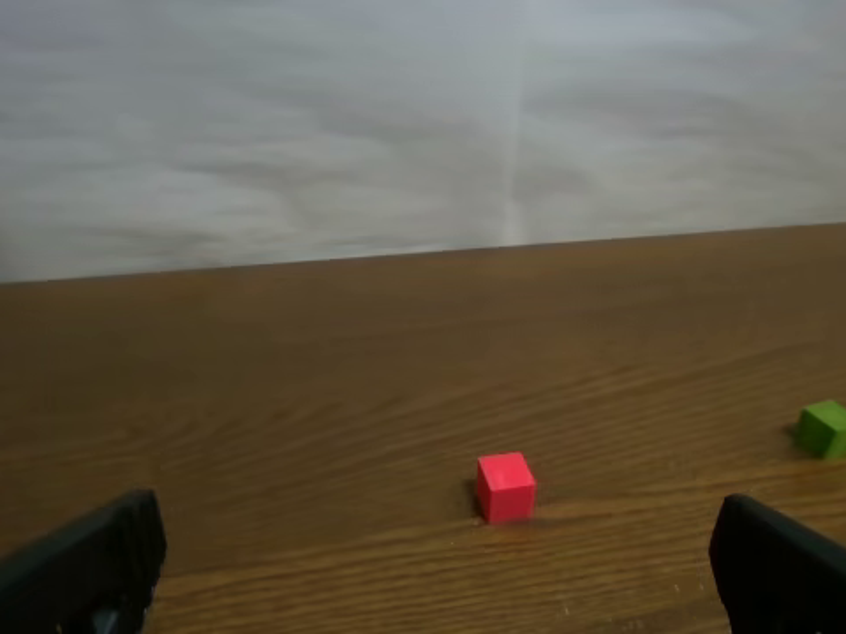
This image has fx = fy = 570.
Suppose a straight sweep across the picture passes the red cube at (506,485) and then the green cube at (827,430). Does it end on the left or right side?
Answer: Right.
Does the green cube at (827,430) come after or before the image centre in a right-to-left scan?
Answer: Before.
